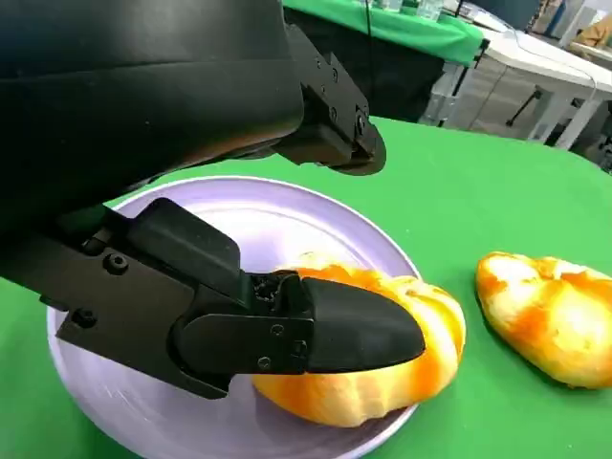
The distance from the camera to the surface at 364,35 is 78 cm.
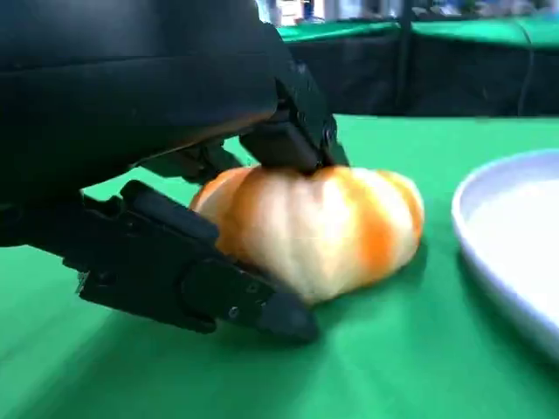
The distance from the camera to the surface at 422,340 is 12 cm.
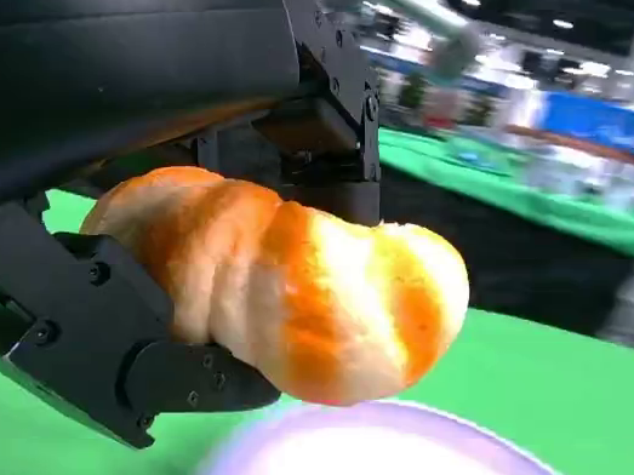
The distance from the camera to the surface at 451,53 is 148 cm.
